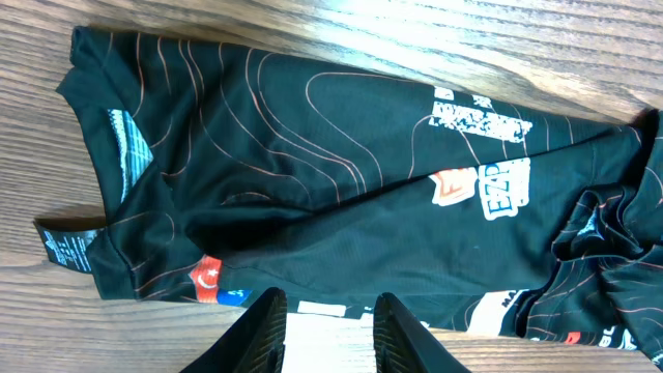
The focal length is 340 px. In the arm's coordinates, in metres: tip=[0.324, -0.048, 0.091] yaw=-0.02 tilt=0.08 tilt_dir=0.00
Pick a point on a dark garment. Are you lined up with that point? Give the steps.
Dark garment: pixel (270, 154)
Spot straight below the gripper: (316, 177)
Gap right in the image ≈ -0.022 m
Gap up in the image ≈ 0.015 m
Image right, in the arm's axes = (cos(yaw), sin(yaw)) = (cos(-0.02), sin(-0.02)) = (1.000, -0.020)
Image up, in the arm's axes = (-sin(yaw), cos(yaw)) = (0.020, 1.000)
Move = gap right × image right + gap up × image up = -0.022 × (1.000, -0.020) + 0.015 × (0.020, 1.000) = (-0.022, 0.015) m
Target = tip + move = (0.324, -0.048) + (-0.022, 0.015) = (0.302, -0.033) m
Distance to move = √((-0.022)² + 0.015²) = 0.027 m
Lined up (within 0.02 m)? 0.027 ≥ 0.02, so no
